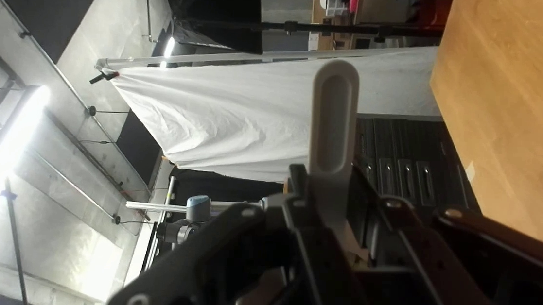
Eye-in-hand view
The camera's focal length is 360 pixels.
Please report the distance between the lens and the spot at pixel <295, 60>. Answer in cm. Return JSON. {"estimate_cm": 184.3}
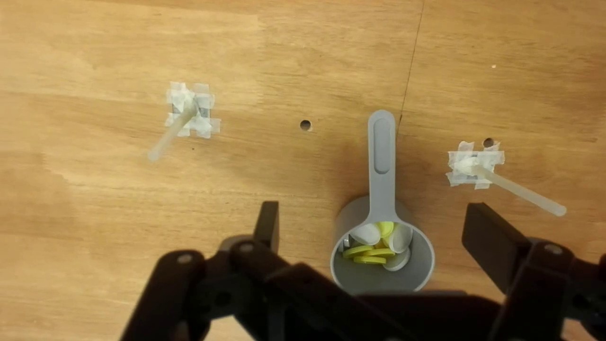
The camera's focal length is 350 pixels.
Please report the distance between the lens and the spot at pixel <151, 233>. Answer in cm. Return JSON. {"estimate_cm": 35.7}
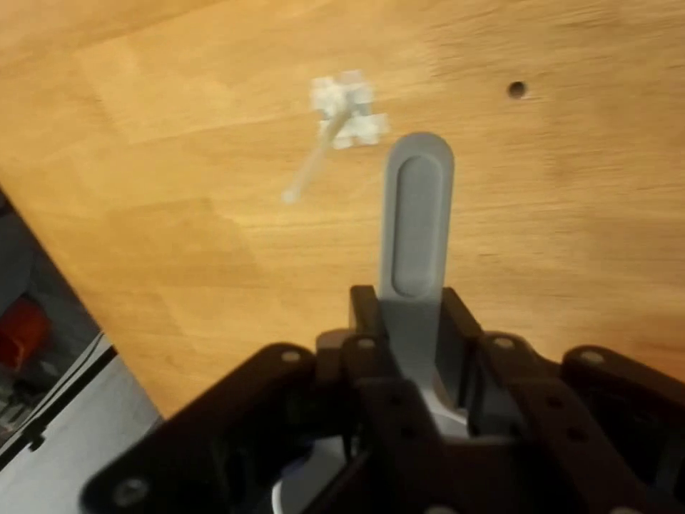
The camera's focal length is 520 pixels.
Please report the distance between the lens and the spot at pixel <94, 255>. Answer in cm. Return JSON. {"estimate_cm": 55.0}
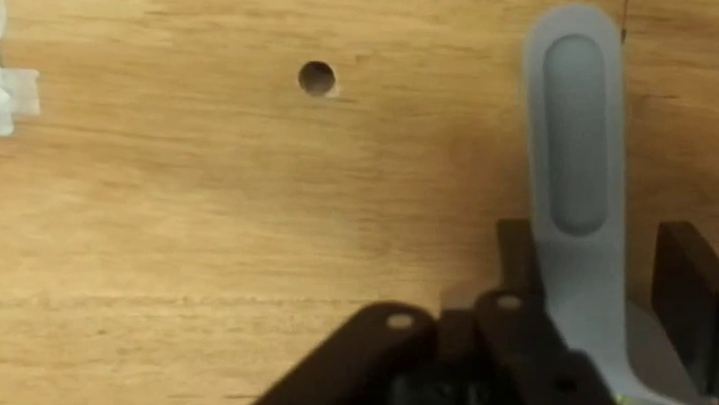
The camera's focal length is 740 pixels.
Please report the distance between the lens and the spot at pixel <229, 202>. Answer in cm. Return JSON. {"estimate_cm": 22.1}
